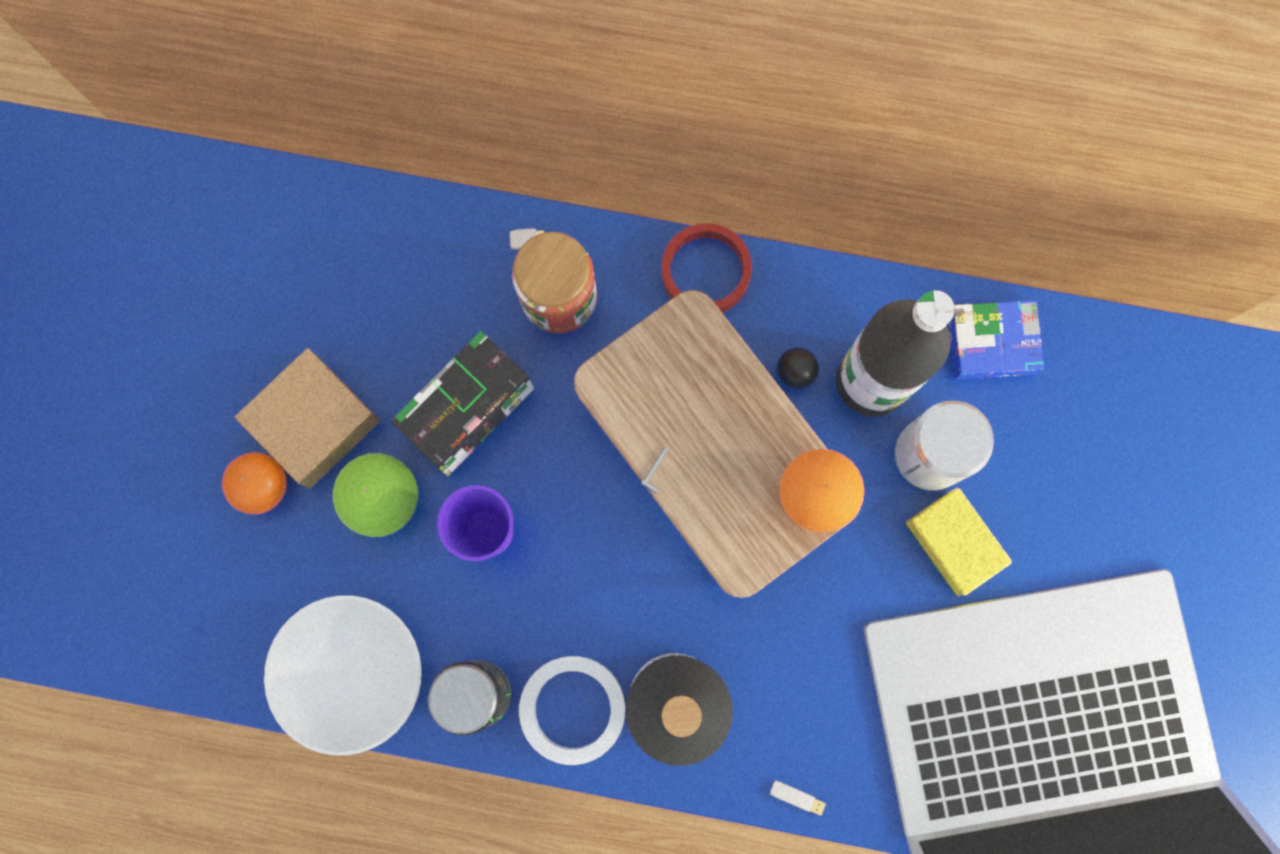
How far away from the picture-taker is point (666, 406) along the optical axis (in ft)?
4.113

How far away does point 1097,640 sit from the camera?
129.8 centimetres

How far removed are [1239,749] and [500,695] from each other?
2.390 feet

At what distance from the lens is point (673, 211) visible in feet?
6.079

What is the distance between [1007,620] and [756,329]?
15.22 inches

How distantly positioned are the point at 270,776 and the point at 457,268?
1.156 meters

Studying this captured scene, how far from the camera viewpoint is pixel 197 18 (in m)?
1.499

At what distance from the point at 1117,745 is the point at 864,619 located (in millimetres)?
271

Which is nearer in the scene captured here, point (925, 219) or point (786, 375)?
point (786, 375)

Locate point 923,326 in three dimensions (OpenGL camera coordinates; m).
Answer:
(0.230, 0.082, -1.063)

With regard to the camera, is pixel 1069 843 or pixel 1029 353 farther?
pixel 1029 353

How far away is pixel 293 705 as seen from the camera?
4.207 feet

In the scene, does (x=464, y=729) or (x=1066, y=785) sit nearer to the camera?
(x=464, y=729)

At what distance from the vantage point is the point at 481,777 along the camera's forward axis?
215.4 cm

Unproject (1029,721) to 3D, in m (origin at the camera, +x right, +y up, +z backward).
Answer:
(0.382, -0.289, -1.286)

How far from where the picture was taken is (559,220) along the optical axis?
54.42 inches

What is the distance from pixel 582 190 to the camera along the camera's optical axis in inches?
72.36

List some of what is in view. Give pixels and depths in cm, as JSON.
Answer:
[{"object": "jar", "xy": [555, 282], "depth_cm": 125.5}]
